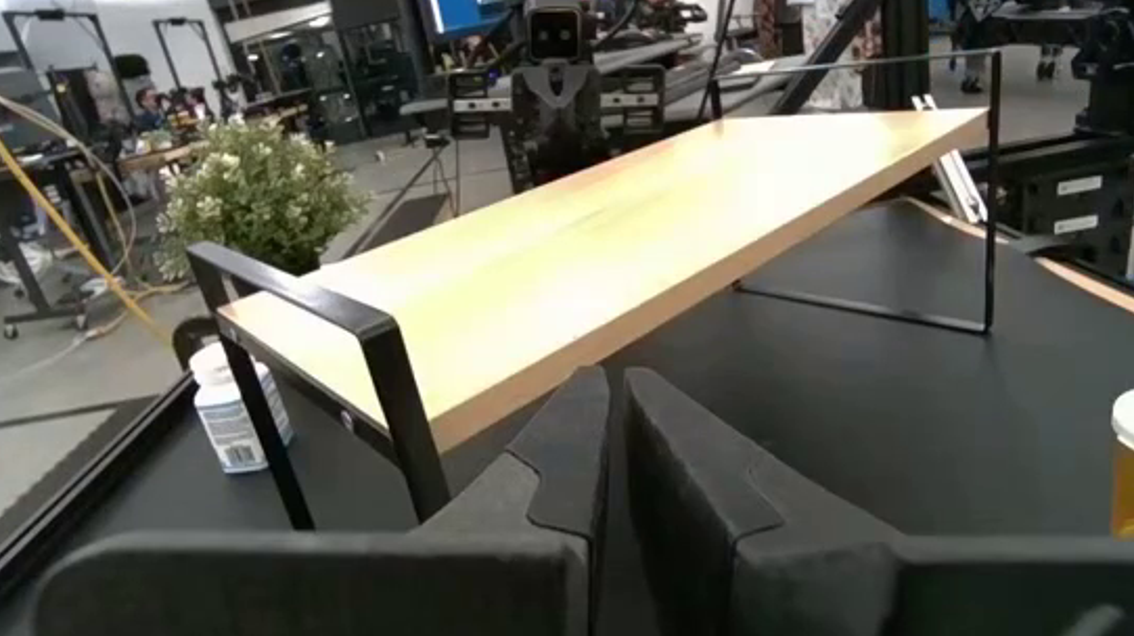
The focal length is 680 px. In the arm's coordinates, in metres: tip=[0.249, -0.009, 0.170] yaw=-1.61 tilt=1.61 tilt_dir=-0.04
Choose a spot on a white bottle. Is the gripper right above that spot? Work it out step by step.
White bottle: at (220, 409)
Where the gripper would land: below the image
Gap right in the image: about -0.257 m
Gap up in the image: about 0.302 m
Image right, in the arm's axes = (cos(yaw), sin(yaw)) = (cos(-1.61), sin(-1.61)) = (-0.039, -0.999)
Image up, in the arm's axes = (-sin(yaw), cos(yaw)) = (0.999, -0.039)
Move = gap right * image right + gap up * image up = -0.257 * (-0.039, -0.999) + 0.302 * (0.999, -0.039) = (0.312, 0.245) m
Goal = tip + move = (0.249, -0.009) + (0.312, 0.245) = (0.561, 0.236) m
Distance to move = sqrt(0.312^2 + 0.245^2) = 0.397 m
Lined up (within 0.02 m)? 0.397 >= 0.02, so no
